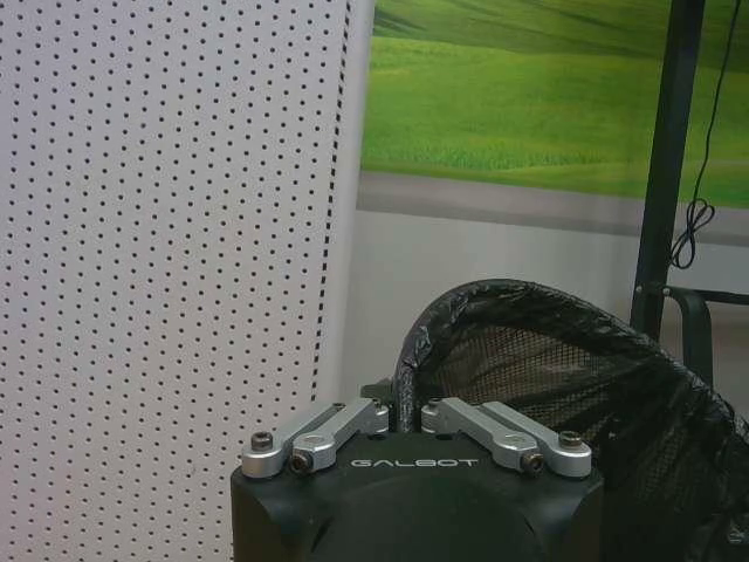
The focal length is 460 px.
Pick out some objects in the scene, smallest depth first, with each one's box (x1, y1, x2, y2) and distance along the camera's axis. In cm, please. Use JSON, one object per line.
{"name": "white pegboard", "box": [0, 0, 372, 562], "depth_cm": 44.9}
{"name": "black metal rack", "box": [631, 0, 749, 385], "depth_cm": 86.4}
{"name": "black cable", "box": [671, 0, 742, 269], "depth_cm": 98.0}
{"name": "green grassland poster", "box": [363, 0, 749, 207], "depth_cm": 98.9}

